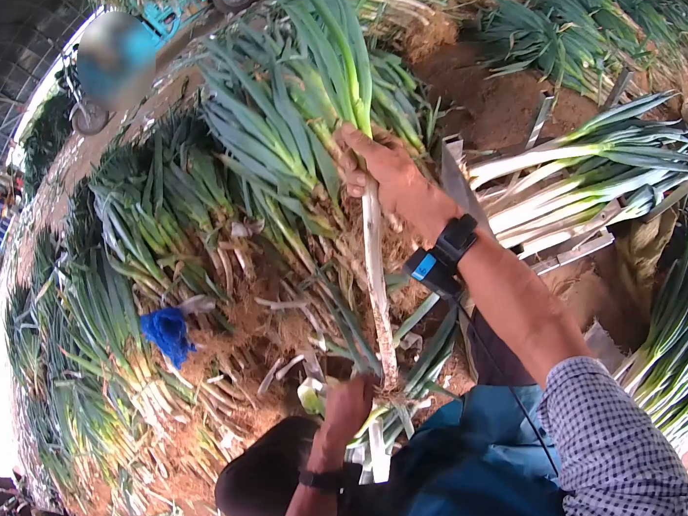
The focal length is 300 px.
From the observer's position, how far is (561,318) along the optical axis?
0.260 m

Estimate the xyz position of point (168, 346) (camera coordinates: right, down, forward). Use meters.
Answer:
(-0.454, 0.217, 0.654)

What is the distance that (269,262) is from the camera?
2.663ft

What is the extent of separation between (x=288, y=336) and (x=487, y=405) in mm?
539

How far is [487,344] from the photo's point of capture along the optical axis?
1.186ft

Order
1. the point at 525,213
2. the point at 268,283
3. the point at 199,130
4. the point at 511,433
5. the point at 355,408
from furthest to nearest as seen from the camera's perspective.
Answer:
the point at 199,130 → the point at 268,283 → the point at 525,213 → the point at 355,408 → the point at 511,433

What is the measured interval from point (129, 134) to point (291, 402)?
2257mm

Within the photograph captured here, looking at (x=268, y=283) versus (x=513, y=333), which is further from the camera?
(x=268, y=283)

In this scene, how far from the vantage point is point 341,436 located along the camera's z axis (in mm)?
398

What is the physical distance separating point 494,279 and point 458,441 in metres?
0.282

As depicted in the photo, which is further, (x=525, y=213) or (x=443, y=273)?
(x=525, y=213)

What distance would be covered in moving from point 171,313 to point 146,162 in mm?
622

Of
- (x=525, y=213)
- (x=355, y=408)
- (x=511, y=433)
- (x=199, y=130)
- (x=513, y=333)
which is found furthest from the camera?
(x=199, y=130)

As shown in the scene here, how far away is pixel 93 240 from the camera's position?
83.6 centimetres

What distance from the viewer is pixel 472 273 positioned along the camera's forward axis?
0.322 meters

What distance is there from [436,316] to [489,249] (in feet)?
1.746

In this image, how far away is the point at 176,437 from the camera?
752 millimetres

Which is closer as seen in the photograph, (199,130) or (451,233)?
(451,233)

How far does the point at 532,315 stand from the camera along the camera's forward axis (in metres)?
0.275

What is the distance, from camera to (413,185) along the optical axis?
0.345 m

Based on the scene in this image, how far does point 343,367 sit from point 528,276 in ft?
2.049

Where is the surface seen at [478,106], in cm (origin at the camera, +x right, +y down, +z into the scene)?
(52.0, -61.2, 100.0)

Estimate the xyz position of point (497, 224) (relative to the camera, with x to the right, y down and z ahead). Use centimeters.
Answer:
(36.2, -8.4, 64.8)
